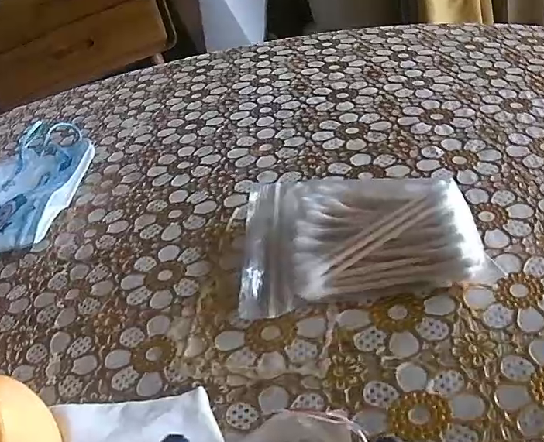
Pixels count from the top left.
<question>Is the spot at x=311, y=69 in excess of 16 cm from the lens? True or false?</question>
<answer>True.</answer>
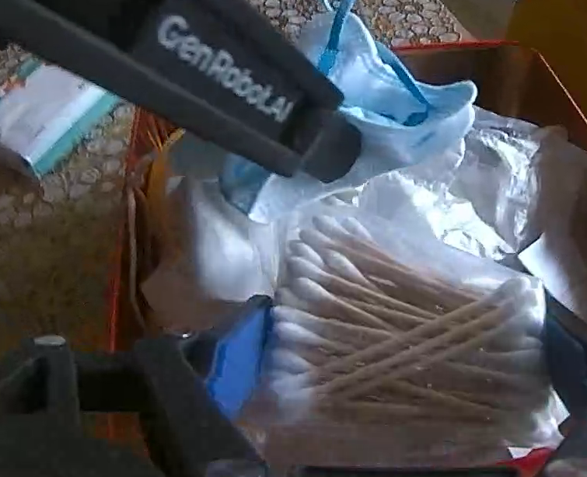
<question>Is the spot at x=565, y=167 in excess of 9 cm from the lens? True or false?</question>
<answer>True.</answer>
